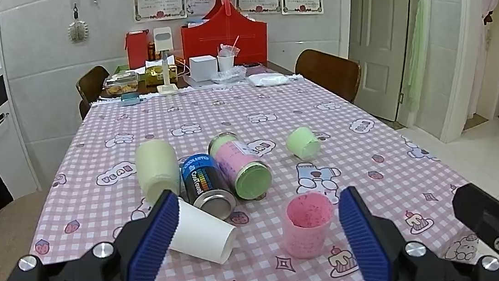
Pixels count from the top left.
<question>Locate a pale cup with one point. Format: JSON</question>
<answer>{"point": [156, 167]}</answer>
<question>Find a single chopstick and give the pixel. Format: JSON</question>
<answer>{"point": null}</answer>
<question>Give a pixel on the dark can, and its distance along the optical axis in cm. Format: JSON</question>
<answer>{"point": [204, 185], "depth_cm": 39}</answer>
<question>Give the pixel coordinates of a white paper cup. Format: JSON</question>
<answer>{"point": [204, 233]}</answer>
